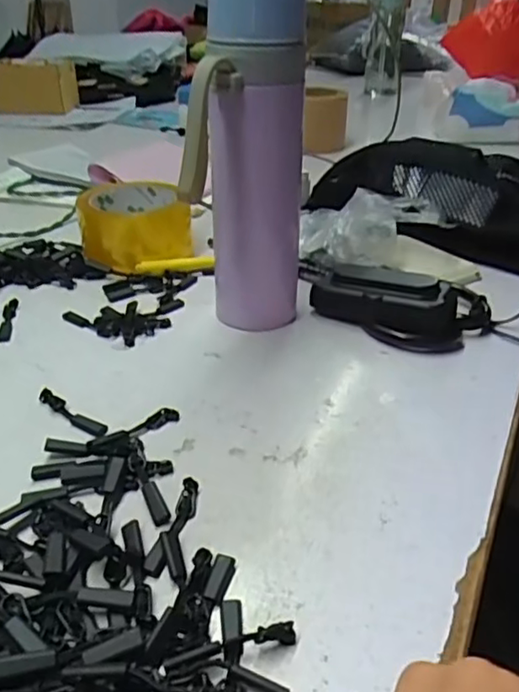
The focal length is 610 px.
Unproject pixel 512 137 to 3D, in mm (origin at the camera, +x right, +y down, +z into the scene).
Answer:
(408, -336, 1003)

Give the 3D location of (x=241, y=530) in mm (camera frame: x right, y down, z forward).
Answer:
(-9, 92, 304)

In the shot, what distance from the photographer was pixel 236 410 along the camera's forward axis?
15.11 inches

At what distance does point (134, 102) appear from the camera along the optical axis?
112.4cm

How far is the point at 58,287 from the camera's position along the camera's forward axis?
0.530 metres

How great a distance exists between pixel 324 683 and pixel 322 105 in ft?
2.630

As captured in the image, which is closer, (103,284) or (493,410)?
(493,410)

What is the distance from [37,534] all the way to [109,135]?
0.896 meters

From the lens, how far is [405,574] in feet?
0.921

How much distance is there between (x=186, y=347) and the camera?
0.450 metres

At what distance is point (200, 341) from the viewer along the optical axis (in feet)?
1.500

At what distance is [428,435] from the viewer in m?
0.366

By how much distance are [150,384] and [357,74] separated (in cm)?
138.6

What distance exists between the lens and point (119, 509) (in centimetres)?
31.5

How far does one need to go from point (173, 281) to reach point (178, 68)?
103.8cm

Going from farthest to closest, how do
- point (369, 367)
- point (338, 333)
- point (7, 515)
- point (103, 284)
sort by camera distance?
point (103, 284), point (338, 333), point (369, 367), point (7, 515)

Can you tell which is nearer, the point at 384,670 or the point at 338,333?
the point at 384,670

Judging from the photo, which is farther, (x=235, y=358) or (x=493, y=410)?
(x=235, y=358)

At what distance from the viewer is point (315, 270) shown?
0.550 metres

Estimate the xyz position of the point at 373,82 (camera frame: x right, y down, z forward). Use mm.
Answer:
(245, -567, 1345)

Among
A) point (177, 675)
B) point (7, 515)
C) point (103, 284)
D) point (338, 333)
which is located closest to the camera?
point (177, 675)

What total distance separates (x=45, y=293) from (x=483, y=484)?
0.378 metres

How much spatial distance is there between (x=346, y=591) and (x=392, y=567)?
27 mm
